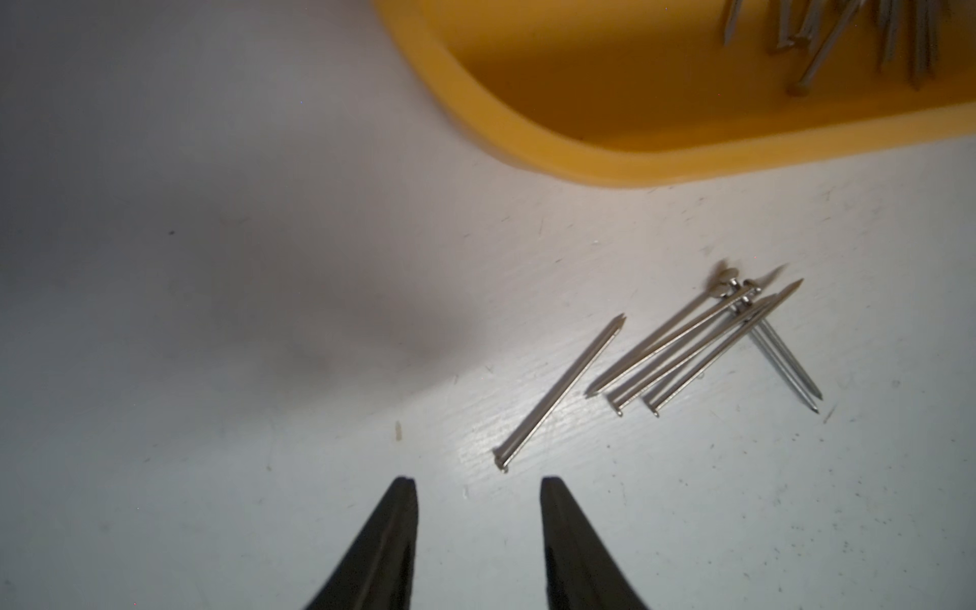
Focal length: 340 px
Operator: Along the gripper's forward direction, how far do the fingertips have left to the lone nail (centimetres)? Leave out the unit.
Robot: 4.5
Operator: need to line the fingers up with the lone nail, which way, left or right?
Robot: right
